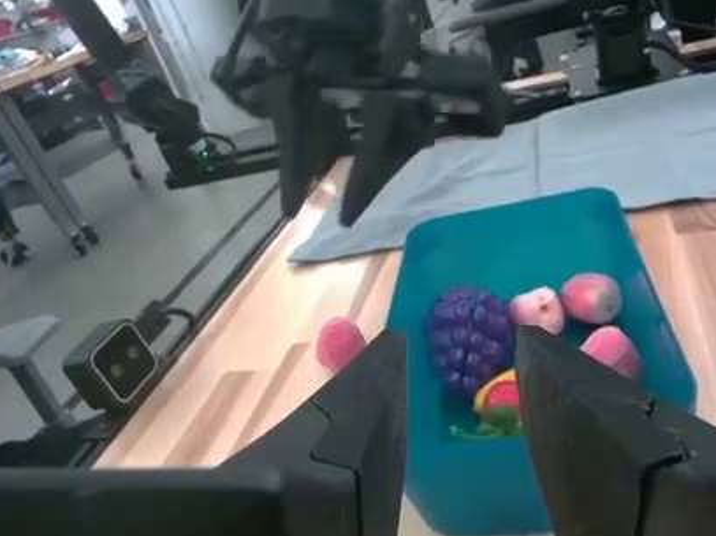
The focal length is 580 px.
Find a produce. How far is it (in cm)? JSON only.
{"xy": [537, 306], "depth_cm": 32.3}
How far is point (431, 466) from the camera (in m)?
0.21
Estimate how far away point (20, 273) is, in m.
3.20
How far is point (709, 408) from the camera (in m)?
0.27
